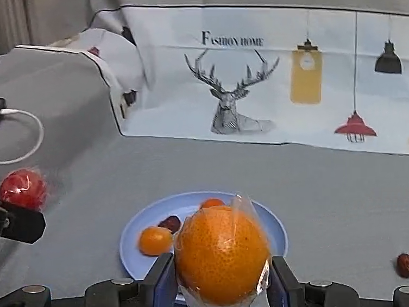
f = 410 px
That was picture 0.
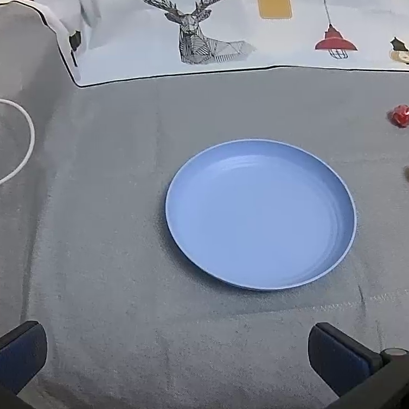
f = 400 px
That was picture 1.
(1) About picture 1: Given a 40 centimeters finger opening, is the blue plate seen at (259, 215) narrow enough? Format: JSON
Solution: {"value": true}
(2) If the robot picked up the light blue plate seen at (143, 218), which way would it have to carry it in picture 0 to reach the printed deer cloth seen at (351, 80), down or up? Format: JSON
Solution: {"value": "up"}
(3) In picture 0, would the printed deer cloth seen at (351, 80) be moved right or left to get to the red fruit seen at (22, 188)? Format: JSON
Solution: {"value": "left"}
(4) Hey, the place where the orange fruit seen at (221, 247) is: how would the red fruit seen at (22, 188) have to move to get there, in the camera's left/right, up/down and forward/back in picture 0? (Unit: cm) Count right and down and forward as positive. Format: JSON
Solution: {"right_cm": 11.1, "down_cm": 1.4, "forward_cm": -8.0}
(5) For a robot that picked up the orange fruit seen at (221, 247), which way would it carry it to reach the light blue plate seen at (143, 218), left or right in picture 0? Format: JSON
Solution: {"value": "left"}
